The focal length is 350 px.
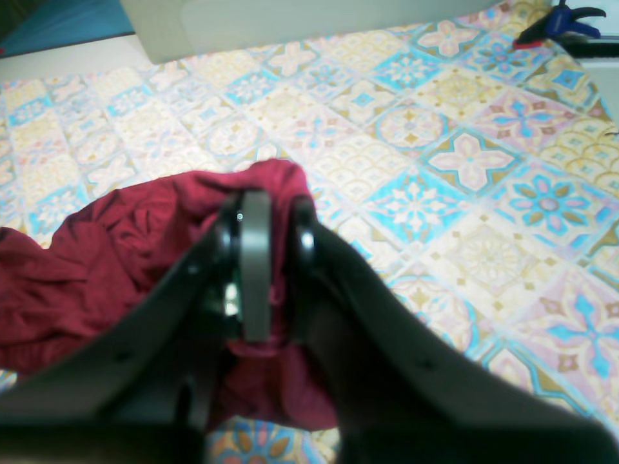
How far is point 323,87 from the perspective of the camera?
54.9cm

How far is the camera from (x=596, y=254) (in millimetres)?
338

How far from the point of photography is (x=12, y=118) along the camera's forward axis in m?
0.650

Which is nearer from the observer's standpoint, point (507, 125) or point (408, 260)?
point (408, 260)

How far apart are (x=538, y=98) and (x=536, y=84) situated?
0.028 meters

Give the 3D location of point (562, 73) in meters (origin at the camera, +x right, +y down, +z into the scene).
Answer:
(0.318, -0.202, 0.483)

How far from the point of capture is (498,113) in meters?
0.460

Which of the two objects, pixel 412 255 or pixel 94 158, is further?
pixel 94 158

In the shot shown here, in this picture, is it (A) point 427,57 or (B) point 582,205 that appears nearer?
(B) point 582,205

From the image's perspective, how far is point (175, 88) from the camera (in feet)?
2.027

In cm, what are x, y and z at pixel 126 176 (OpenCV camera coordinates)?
(-27.2, -8.2, 49.5)

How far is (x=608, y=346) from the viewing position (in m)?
0.294

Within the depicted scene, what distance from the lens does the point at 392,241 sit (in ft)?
1.224

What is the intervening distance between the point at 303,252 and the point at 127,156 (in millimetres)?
532

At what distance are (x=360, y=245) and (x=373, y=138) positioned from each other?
6.44 inches

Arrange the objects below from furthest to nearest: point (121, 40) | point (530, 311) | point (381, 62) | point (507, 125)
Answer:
1. point (121, 40)
2. point (381, 62)
3. point (507, 125)
4. point (530, 311)

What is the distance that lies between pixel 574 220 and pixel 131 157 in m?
0.559

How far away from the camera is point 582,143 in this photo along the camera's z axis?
414 mm

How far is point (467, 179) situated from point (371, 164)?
0.344ft

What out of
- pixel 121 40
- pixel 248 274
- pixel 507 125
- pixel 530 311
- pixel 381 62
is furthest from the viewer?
pixel 121 40

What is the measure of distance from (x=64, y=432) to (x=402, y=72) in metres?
0.588

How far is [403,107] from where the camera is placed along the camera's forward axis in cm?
49.3

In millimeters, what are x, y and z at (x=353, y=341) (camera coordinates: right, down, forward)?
(9, 22, 72)
